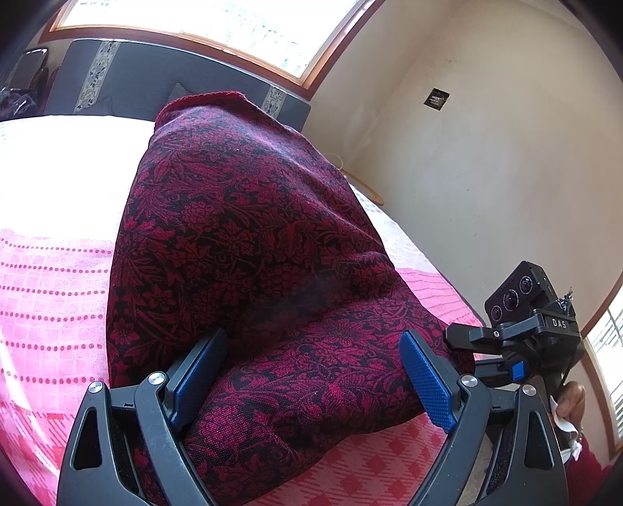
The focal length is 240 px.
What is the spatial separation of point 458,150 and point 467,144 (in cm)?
8.5

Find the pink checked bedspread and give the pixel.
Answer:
(51, 296)

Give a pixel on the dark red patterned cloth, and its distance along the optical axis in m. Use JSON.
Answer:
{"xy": [253, 249], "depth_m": 0.100}

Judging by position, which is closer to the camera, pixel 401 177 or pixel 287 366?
pixel 287 366

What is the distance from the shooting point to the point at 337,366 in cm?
9.7

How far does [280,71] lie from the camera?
1.173 m

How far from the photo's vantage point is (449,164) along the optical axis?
4.428ft

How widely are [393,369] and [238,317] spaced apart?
0.250 ft

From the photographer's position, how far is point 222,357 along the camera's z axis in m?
0.096

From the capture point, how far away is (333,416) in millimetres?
81

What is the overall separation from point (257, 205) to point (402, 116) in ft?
6.445

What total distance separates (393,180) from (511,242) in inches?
37.55

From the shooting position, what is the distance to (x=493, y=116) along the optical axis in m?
1.064

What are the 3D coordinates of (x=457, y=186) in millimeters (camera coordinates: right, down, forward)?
(950, -510, 1328)

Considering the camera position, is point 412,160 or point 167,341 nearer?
point 167,341

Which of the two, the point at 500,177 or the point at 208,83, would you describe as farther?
the point at 500,177

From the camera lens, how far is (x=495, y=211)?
1160 mm

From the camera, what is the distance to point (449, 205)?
137.8 cm

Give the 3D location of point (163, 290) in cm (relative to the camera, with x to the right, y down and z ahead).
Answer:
(-6.0, 1.1, 8.3)
